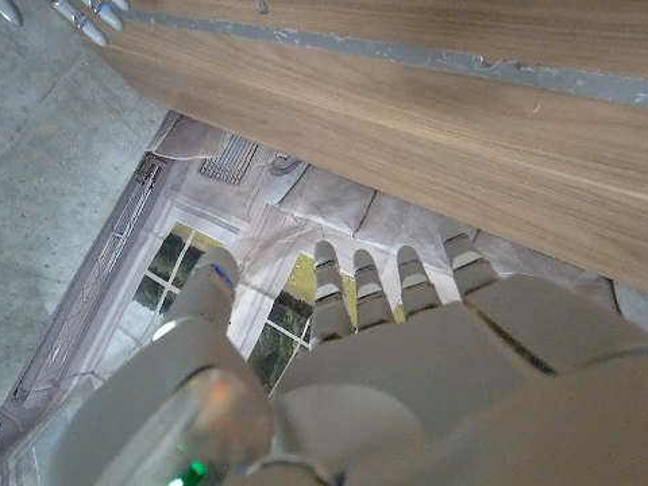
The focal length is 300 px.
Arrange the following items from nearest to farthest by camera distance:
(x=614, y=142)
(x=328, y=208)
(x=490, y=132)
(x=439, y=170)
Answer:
(x=614, y=142) → (x=490, y=132) → (x=439, y=170) → (x=328, y=208)

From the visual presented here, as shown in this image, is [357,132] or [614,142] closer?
[614,142]

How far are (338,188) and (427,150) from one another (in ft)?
0.859

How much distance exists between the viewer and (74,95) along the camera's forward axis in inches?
29.31

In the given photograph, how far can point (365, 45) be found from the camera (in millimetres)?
285

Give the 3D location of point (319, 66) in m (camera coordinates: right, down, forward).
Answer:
(-0.005, -0.182, 0.343)

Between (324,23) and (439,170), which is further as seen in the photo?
(439,170)

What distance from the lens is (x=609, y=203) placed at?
0.903ft

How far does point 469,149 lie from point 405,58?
0.112 m

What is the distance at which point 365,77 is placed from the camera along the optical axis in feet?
1.042

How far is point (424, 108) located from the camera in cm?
30.6

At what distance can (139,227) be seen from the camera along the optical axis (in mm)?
758

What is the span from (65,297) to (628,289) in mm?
1098

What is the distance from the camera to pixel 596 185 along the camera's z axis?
0.268m

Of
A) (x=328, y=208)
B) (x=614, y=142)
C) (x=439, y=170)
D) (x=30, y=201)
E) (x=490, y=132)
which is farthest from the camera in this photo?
(x=30, y=201)

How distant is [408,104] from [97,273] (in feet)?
2.627

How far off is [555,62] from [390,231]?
338mm

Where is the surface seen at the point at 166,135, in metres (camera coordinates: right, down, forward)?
(-0.416, -0.261, 0.817)

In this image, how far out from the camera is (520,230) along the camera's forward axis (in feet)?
1.262

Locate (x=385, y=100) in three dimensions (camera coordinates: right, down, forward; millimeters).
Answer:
(68, -143, 329)

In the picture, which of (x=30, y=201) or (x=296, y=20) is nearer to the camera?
(x=296, y=20)

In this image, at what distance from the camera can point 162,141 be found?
2.667 ft

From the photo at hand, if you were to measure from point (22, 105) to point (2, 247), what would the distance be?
1.010 ft
